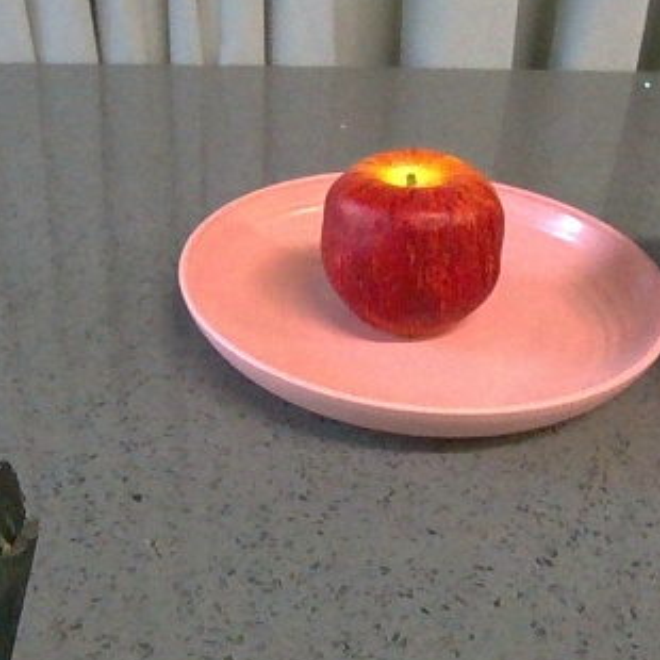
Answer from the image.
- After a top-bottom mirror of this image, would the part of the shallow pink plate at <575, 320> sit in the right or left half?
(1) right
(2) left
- (1)
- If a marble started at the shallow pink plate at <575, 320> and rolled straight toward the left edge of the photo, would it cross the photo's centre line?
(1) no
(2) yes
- (2)
